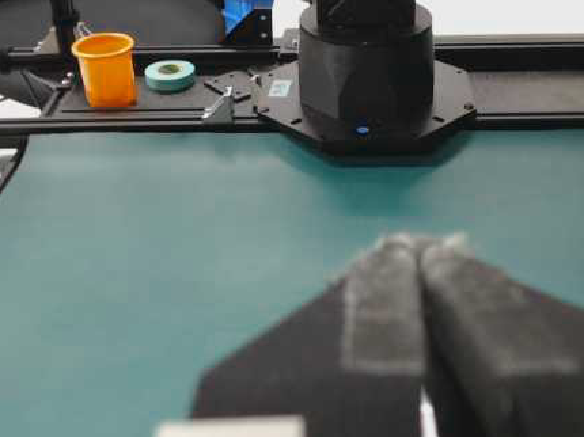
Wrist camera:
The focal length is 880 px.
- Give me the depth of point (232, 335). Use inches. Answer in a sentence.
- From the lens, point (232, 335) is about 22.2 inches away.
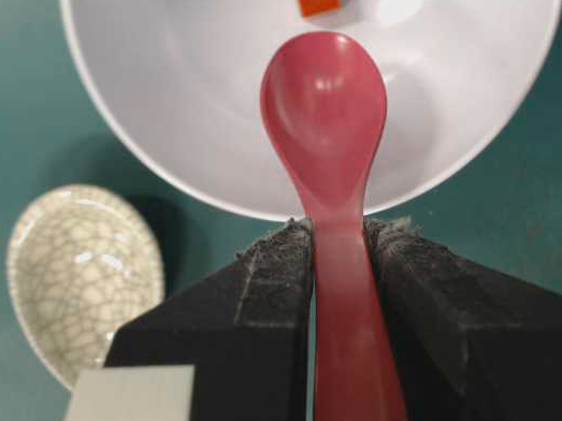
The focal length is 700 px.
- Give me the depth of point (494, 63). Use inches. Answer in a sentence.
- From the lens, point (494, 63) is about 8.6 inches away.
